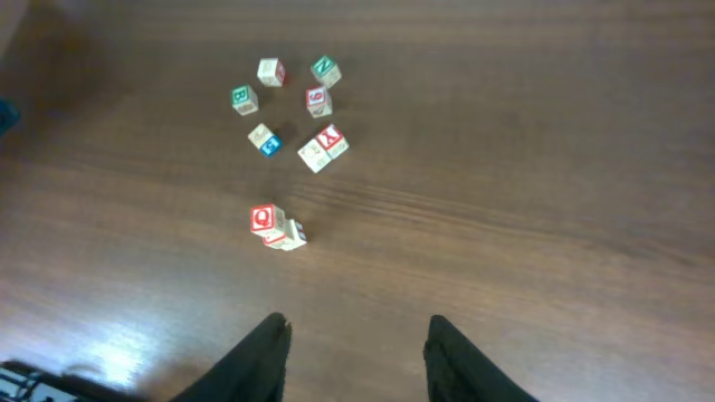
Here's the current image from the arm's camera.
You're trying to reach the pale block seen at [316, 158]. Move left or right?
Hmm, left.
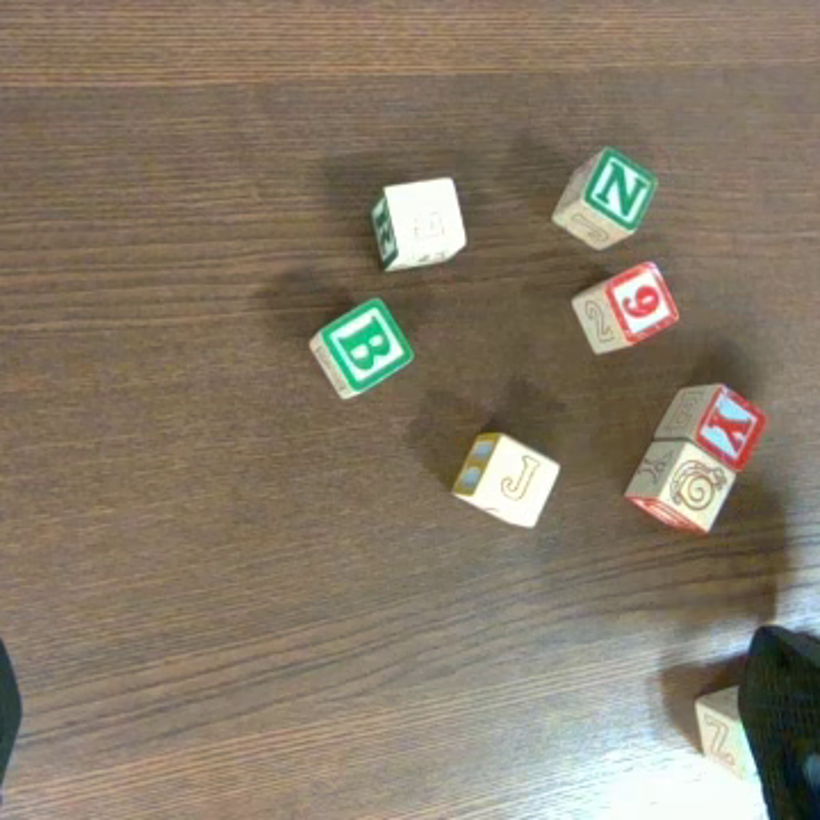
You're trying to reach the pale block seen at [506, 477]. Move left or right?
Hmm, right.
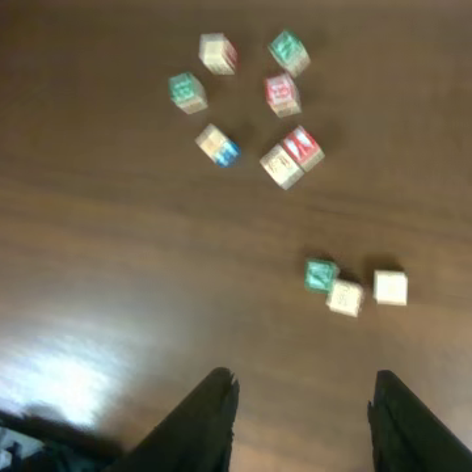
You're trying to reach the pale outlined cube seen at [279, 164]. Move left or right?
Hmm, left.
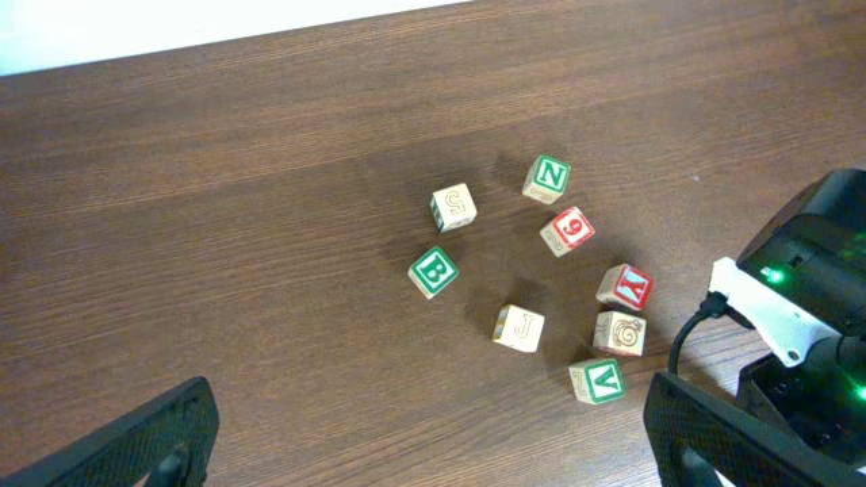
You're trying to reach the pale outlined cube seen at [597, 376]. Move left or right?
Hmm, right.
